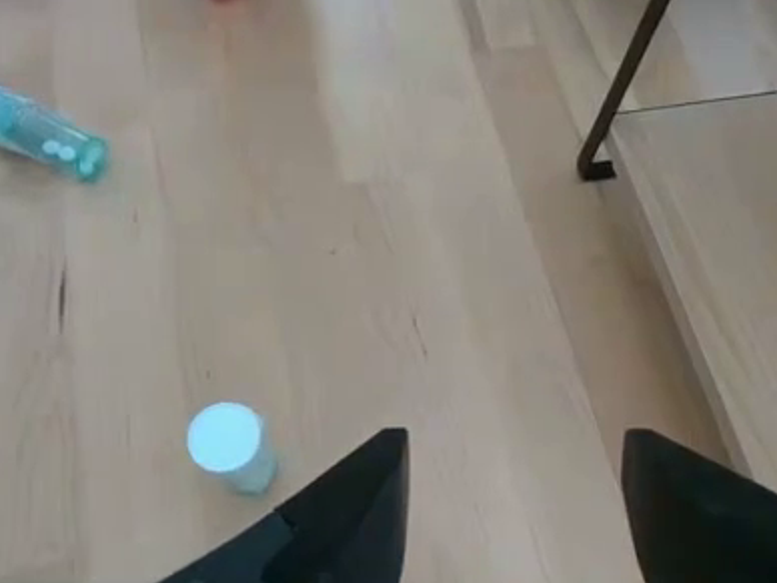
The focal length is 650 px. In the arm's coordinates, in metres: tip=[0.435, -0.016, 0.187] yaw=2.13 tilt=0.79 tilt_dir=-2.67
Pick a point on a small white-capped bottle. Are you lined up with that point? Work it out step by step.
Small white-capped bottle: pixel (227, 443)
Where the gripper would land, going straight down: (445, 578)
Gap right in the picture ~ -0.085 m
Gap up in the picture ~ 0.039 m
Picture right, in the arm's axes = (cos(yaw), sin(yaw)) = (cos(2.13), sin(2.13)) = (-0.531, 0.848)
Picture up, in the arm's axes = (-sin(yaw), cos(yaw)) = (-0.848, -0.531)
Move = gap right * picture right + gap up * picture up = -0.085 * (-0.531, 0.848) + 0.039 * (-0.848, -0.531) = (0.012, -0.093) m
New position = tip + move = (0.435, -0.016) + (0.012, -0.093) = (0.447, -0.109) m
Length of the move = sqrt(0.012**2 + (-0.093)**2) = 0.094 m
Lined up (within 0.02 m)? 0.094 >= 0.02, so no
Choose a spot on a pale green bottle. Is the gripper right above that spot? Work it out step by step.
Pale green bottle: pixel (31, 131)
Where the gripper would land, going straight down: (445, 578)
Gap right in the picture ~ -0.216 m
Gap up in the picture ~ 0.207 m
Picture right, in the arm's axes = (cos(yaw), sin(yaw)) = (cos(2.13), sin(2.13)) = (-0.531, 0.848)
Picture up, in the arm's axes = (-sin(yaw), cos(yaw)) = (-0.848, -0.531)
Move = gap right * picture right + gap up * picture up = -0.216 * (-0.531, 0.848) + 0.207 * (-0.848, -0.531) = (-0.061, -0.293) m
New position = tip + move = (0.435, -0.016) + (-0.061, -0.293) = (0.374, -0.309) m
Length of the move = sqrt((-0.061)**2 + (-0.293)**2) = 0.299 m
Lined up (within 0.02 m)? 0.299 >= 0.02, so no
